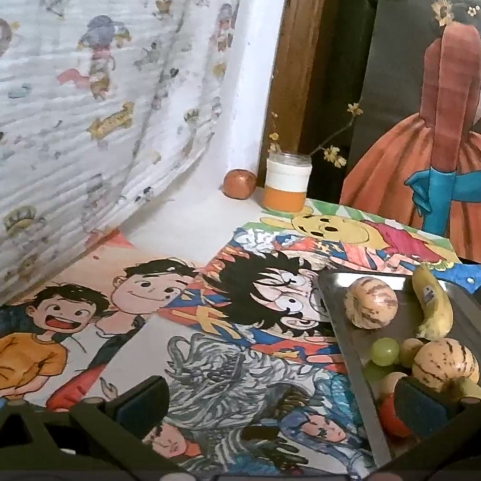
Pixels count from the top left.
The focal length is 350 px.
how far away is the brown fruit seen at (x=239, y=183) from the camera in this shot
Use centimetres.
66.4 cm or so.
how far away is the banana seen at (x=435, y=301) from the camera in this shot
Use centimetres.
35.2 cm or so.
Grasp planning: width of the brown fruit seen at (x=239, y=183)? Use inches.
Close to 2.6 in.
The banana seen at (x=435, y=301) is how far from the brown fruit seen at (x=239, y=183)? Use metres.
roughly 0.455 m
